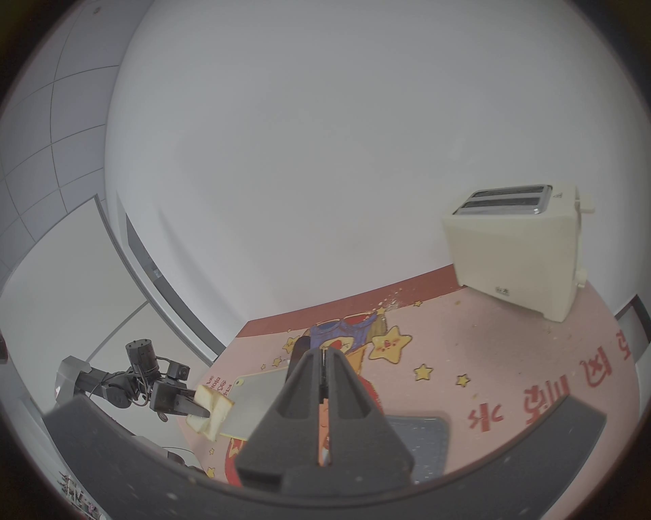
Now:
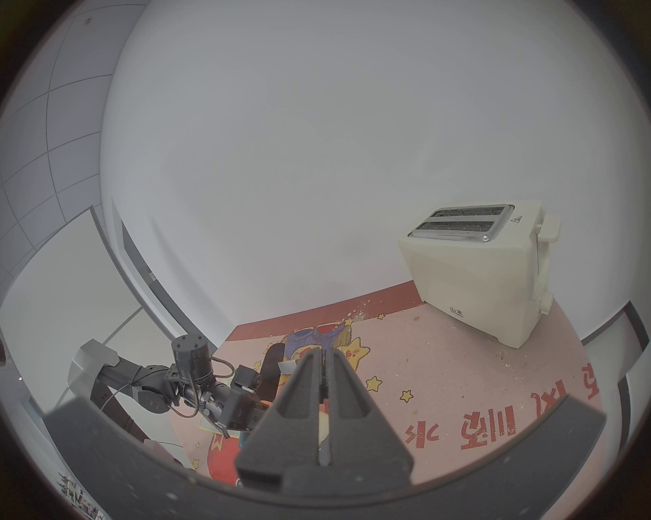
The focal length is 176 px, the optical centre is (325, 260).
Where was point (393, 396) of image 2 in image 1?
[448, 383]
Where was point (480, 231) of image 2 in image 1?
[527, 205]
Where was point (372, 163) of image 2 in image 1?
[409, 144]
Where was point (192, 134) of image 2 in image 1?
[210, 115]
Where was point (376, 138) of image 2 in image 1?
[414, 120]
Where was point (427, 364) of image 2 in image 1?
[478, 345]
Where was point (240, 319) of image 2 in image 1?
[252, 314]
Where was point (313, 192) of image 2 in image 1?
[345, 172]
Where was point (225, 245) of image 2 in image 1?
[241, 233]
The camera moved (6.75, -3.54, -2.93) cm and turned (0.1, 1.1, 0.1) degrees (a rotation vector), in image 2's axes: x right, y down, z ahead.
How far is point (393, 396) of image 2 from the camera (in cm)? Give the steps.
Match in image 1: (448, 383)
Lens distortion: too large to triangulate
Depth by eye ≈ 22.0 cm
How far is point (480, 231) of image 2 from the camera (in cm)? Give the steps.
Match in image 1: (527, 205)
Lens distortion: too large to triangulate
Depth by eye ≈ 17.8 cm
